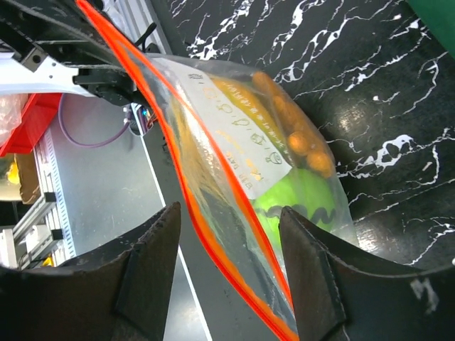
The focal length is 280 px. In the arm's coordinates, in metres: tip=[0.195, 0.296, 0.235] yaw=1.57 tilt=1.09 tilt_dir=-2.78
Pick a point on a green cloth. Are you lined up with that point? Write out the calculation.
Green cloth: pixel (436, 13)
Spot straight below the gripper: (334, 205)
Gap right in the picture ≈ 0.111 m
Gap up in the picture ≈ 0.184 m
Picture right, in the arm's axes = (cos(yaw), sin(yaw)) = (cos(1.57), sin(1.57)) = (0.001, 1.000)
Picture up, in the arm's axes = (-sin(yaw), cos(yaw)) = (-1.000, 0.001)
Move = gap right × picture right + gap up × picture up = 0.111 × (0.001, 1.000) + 0.184 × (-1.000, 0.001) = (-0.184, 0.111) m
Target = tip + move = (0.195, 0.296) + (-0.184, 0.111) = (0.011, 0.407) m
Distance to move = √((-0.184)² + 0.111²) = 0.215 m
Lined up (within 0.02 m)? 0.215 ≥ 0.02, so no
